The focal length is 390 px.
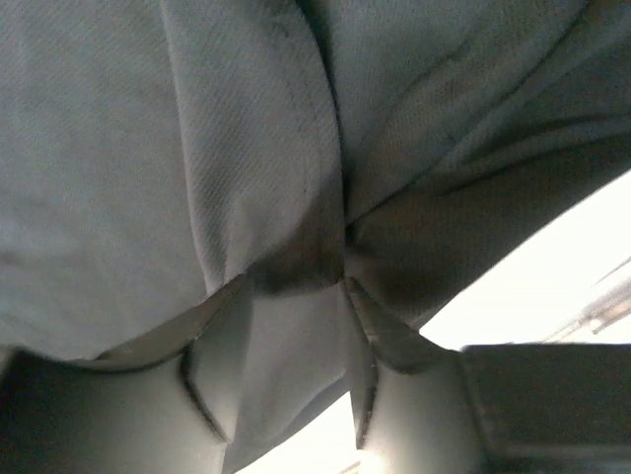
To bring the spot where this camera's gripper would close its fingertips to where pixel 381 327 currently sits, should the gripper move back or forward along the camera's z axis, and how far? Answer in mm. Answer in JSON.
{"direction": "back", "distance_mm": 55}

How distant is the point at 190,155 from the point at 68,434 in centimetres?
10.2

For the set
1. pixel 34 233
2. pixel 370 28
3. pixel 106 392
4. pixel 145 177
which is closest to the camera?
pixel 106 392

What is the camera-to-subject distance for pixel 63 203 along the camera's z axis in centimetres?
17.8

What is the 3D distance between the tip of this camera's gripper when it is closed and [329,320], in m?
0.033

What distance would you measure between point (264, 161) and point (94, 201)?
91 millimetres

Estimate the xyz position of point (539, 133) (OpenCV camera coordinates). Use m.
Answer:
(0.063, -0.029, 0.105)

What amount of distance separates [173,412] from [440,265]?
89mm

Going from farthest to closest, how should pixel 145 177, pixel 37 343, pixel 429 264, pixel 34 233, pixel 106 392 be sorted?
1. pixel 37 343
2. pixel 34 233
3. pixel 145 177
4. pixel 429 264
5. pixel 106 392

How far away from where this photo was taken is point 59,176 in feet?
0.551

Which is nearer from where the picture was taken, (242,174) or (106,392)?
(106,392)

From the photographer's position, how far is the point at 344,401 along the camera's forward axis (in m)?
0.228

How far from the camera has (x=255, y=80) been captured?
0.120 metres

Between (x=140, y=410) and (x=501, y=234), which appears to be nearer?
(x=140, y=410)

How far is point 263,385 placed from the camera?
0.224 meters

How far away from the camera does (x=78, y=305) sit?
0.230 metres

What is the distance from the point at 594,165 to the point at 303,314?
0.390ft

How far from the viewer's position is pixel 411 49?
104 mm

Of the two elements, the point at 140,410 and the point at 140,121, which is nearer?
the point at 140,410

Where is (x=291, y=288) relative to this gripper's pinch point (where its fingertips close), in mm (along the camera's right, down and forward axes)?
(-1, 3, 6)

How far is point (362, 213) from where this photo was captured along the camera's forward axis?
0.441 ft

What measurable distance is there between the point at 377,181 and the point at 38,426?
0.106 metres

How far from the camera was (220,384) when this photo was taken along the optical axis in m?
0.118

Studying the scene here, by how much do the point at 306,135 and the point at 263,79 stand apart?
0.070 ft

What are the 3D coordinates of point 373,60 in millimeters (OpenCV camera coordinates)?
(18, -51, 108)

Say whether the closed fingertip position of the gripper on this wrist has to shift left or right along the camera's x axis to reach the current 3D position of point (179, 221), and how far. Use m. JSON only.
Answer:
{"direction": "left", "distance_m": 0.051}

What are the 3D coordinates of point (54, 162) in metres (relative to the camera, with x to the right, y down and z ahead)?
(-0.108, -0.033, 0.164)
